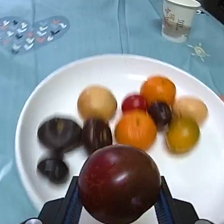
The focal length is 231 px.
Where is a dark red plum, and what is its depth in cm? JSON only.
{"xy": [119, 185], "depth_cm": 9.6}
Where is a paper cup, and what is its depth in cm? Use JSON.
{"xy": [179, 16], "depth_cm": 37.7}
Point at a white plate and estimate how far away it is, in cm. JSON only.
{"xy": [215, 181], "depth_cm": 23.8}
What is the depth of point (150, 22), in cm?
46.1
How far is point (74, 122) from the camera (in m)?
0.236
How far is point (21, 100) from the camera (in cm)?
28.2
